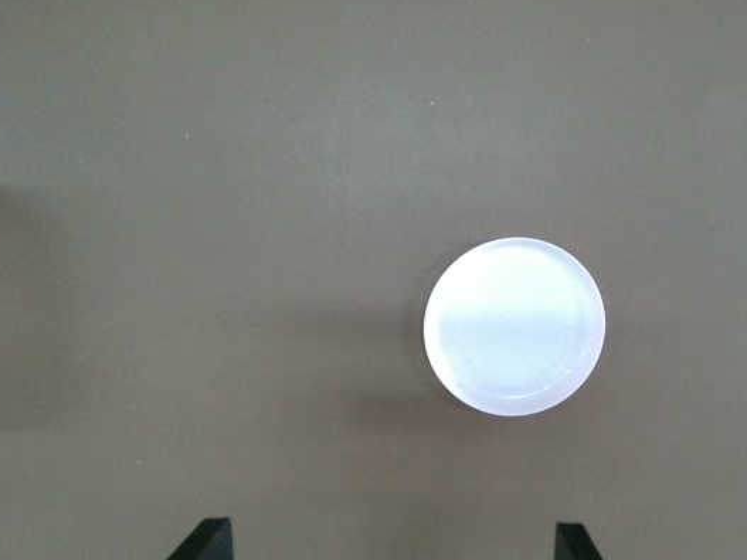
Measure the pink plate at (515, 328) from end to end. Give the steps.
Physical size: about 18.5 cm
Opposite edges: (449, 391), (578, 262)
Size in the image = sqrt((578 - 449)^2 + (391 - 262)^2) = 182 px
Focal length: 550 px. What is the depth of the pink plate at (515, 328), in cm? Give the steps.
Distance from the camera = focal length * physical size / size in the image = 550 * 18.5 / 182 = 55.9 cm
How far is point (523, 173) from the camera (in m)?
0.545
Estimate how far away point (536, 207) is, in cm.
55.1
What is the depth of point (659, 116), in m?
0.536
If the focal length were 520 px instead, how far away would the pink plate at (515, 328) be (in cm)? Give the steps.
Distance from the camera = focal length * physical size / size in the image = 520 * 18.5 / 182 = 52.9 cm
